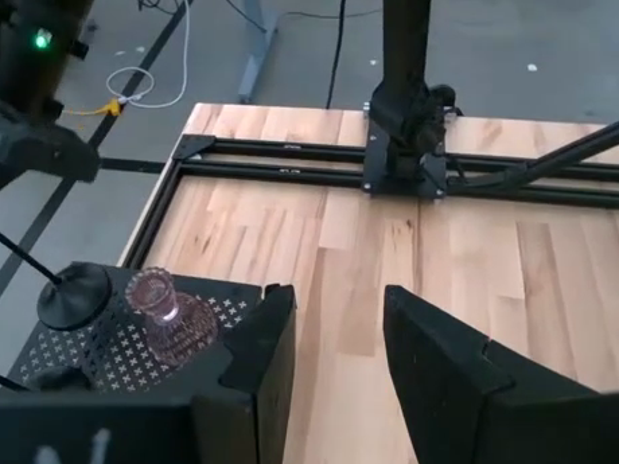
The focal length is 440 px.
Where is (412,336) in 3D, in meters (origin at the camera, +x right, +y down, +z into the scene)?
(0.020, 0.020, 0.085)

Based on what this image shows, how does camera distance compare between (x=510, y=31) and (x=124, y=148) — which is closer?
(x=124, y=148)

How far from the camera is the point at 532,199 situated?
654 mm

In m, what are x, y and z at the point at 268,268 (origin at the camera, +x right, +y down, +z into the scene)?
(-0.058, 0.051, 0.615)

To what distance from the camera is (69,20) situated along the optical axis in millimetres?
259

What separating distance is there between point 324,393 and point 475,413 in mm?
476

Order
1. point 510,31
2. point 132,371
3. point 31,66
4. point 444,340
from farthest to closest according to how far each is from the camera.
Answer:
point 510,31 > point 132,371 > point 31,66 > point 444,340

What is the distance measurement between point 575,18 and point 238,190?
2527mm

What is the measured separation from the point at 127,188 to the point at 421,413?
201.7cm

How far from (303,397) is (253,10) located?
2.097 meters

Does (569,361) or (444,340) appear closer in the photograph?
(444,340)

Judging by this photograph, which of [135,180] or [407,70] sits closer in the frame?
[407,70]

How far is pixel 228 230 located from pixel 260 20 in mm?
1876

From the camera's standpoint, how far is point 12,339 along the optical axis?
60.45 inches

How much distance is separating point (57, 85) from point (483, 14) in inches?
107.05

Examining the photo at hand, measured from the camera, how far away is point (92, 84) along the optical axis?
2.392 metres

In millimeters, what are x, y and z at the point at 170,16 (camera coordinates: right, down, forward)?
(-895, -1380, 2764)

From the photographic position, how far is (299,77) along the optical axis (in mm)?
2287

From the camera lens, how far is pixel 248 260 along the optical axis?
625 millimetres

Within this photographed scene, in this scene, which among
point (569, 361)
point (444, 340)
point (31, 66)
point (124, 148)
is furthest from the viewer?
point (124, 148)

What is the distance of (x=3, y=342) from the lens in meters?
1.532

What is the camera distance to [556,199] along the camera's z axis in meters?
0.646

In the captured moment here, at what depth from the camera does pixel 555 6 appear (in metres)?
2.455
